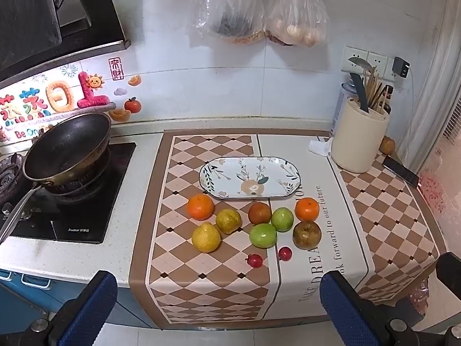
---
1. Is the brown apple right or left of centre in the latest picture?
right
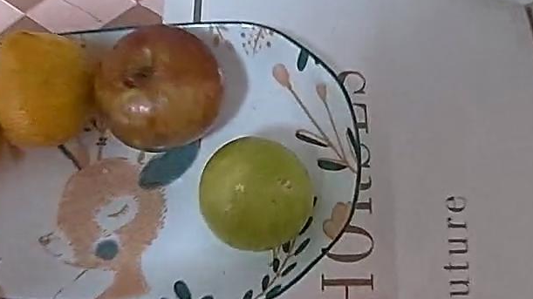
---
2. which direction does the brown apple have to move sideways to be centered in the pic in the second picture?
right
